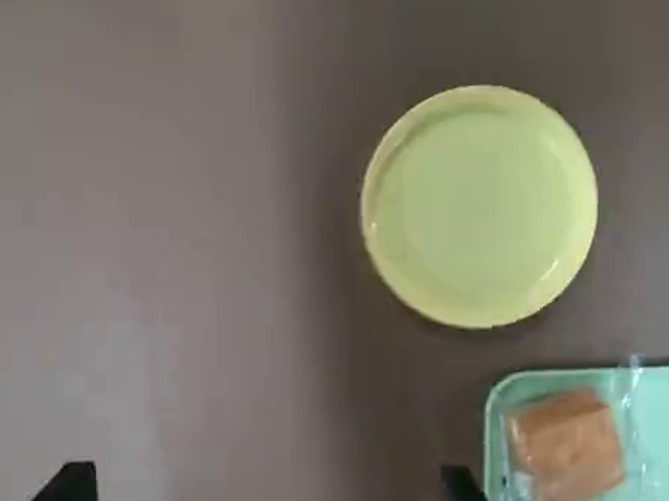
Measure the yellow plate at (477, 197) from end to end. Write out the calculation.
Physical size ≈ 18.6 cm
Edge pixels: (478, 86), (478, 327)
Apparent size = 327 − 86 = 241 px
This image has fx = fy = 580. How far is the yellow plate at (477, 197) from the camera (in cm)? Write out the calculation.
Depth = focal length × physical size ÷ apparent size = 580 × 18.6 ÷ 241 = 44.8 cm
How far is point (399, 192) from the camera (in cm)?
45.7
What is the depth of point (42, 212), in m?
0.450
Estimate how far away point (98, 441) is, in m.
0.466
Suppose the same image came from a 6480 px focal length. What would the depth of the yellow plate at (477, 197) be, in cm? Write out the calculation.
Depth = focal length × physical size ÷ apparent size = 6480 × 18.6 ÷ 241 = 500.1 cm
